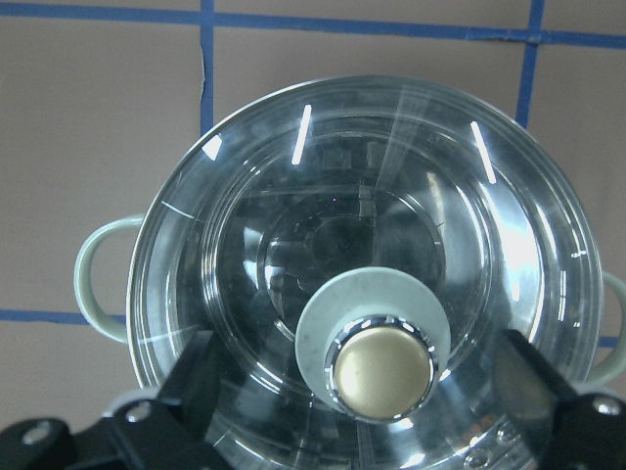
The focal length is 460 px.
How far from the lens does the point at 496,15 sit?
13.14 inches

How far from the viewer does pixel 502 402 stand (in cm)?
13.6

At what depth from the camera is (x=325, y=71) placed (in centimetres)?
34.1

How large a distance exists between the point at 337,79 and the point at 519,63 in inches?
7.66

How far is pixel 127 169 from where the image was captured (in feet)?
1.17

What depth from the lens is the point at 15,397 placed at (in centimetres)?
39.3

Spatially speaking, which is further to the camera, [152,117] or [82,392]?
[82,392]

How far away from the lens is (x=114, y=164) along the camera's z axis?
356 millimetres

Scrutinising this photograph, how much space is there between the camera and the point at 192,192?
0.24 metres

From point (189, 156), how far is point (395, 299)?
4.78 inches

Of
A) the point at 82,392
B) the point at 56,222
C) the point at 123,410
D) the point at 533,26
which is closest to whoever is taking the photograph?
the point at 123,410

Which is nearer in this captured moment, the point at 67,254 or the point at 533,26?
the point at 533,26

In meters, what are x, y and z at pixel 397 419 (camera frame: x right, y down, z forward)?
(0.030, 0.073, 0.180)

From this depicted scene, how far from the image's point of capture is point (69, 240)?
36.8cm

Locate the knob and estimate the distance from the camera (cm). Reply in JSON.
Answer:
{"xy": [380, 366], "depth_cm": 17.7}

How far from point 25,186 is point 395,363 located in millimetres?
331

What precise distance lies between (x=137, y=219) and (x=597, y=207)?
338 mm

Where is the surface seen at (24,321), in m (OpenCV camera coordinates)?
(-0.247, 0.074, 0.380)
